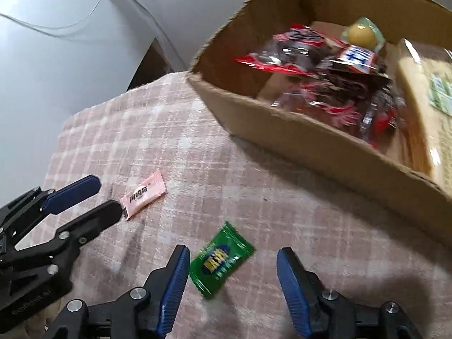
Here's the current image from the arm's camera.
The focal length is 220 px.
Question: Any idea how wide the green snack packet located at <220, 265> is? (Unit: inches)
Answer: 0.9 in

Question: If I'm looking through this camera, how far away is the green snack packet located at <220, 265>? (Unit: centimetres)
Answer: 13.0 cm

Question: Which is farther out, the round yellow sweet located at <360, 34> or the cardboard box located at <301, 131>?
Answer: the round yellow sweet

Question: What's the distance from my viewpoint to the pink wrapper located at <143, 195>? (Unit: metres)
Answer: 0.170 m

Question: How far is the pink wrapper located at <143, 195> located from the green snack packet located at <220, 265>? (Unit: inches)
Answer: 3.4 in

